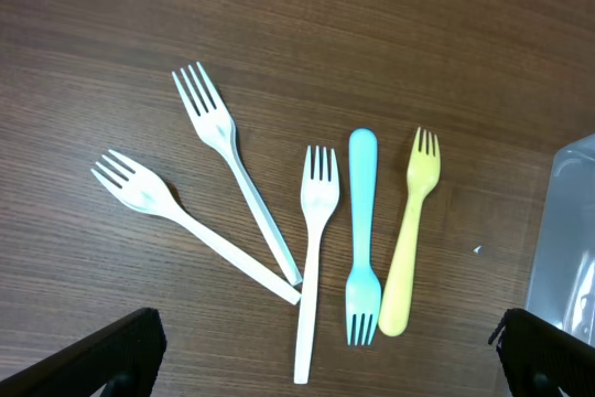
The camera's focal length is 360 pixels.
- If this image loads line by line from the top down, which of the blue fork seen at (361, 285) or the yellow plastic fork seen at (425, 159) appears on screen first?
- the yellow plastic fork
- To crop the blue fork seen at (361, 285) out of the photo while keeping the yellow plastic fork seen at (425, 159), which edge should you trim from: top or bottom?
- bottom
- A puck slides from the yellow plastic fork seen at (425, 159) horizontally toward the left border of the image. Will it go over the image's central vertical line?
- yes
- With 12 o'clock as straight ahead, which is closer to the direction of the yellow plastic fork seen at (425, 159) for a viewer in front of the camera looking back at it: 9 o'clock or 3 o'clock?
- 9 o'clock
